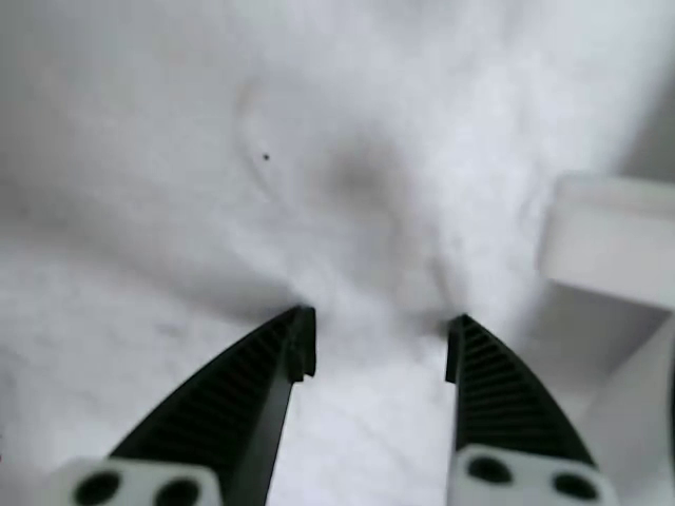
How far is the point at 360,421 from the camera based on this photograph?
15.3cm

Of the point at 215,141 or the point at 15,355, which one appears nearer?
the point at 215,141

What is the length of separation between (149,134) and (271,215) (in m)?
0.029

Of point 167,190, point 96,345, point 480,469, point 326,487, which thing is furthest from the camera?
point 326,487

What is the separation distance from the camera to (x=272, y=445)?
10.2 cm

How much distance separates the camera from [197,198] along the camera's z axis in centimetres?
10.3

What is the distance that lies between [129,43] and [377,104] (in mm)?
45

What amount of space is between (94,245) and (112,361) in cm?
4.2

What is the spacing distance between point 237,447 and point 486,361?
56 millimetres

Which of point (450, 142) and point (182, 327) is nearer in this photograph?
point (450, 142)

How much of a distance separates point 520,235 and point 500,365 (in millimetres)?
29

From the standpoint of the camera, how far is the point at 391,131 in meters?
0.094

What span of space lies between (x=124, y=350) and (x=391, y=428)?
8.5 centimetres

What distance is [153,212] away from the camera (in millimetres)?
105

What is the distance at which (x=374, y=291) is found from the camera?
0.119 metres

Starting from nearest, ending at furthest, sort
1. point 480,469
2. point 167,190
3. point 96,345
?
point 480,469, point 167,190, point 96,345

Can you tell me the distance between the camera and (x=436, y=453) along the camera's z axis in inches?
6.41

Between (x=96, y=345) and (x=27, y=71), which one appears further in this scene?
(x=96, y=345)

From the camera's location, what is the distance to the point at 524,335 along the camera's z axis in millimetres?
129

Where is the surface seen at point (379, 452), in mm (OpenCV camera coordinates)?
(14, 68, 163)

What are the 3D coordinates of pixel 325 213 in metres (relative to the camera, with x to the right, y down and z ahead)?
(-0.003, -0.009, 0.105)

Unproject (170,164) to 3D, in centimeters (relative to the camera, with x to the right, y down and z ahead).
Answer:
(-3.4, -1.8, 9.8)

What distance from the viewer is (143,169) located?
0.099 metres
